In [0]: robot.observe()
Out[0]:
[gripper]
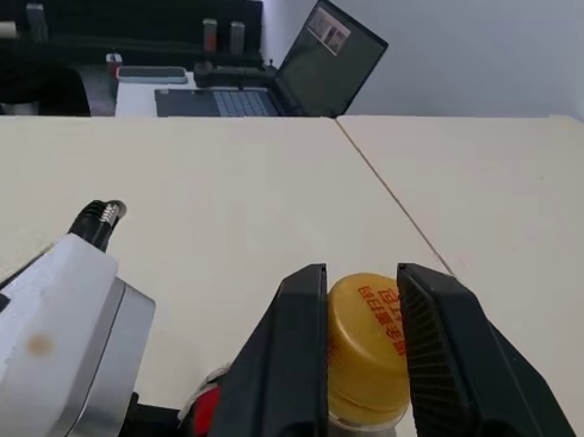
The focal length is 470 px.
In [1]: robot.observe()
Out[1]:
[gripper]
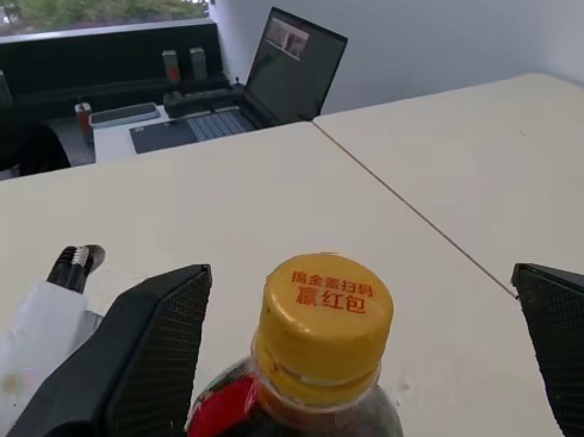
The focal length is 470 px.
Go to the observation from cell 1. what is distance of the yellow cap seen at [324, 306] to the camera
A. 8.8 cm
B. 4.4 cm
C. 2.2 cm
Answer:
A
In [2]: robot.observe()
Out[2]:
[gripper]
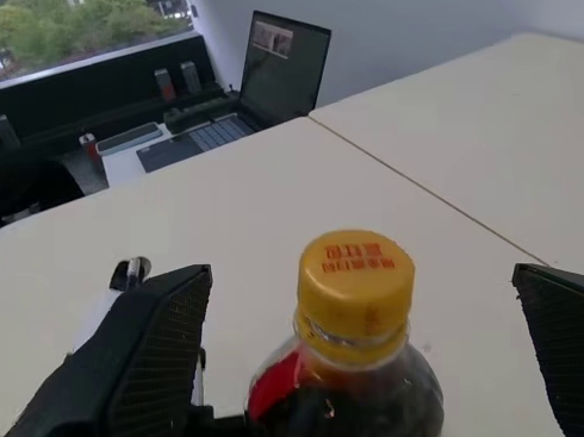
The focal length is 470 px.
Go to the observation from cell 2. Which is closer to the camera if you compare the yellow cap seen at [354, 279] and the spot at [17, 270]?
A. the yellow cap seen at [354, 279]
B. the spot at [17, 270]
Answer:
A
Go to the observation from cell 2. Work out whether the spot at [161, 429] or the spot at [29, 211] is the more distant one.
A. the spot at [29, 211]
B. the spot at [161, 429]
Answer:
A
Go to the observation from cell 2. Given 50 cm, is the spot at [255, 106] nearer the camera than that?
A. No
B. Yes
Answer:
A
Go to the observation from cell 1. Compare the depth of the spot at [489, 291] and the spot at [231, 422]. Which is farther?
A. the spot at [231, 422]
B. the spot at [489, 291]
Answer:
B
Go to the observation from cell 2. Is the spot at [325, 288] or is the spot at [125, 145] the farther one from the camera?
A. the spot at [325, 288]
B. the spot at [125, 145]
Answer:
B
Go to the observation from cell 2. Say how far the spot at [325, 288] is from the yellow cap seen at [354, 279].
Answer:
0.6 cm
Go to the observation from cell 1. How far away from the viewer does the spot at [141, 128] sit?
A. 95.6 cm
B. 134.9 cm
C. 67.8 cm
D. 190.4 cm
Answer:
A
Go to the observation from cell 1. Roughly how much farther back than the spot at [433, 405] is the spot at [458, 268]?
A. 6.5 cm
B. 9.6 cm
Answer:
B
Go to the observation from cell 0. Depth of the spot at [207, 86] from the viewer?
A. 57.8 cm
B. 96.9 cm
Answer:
B
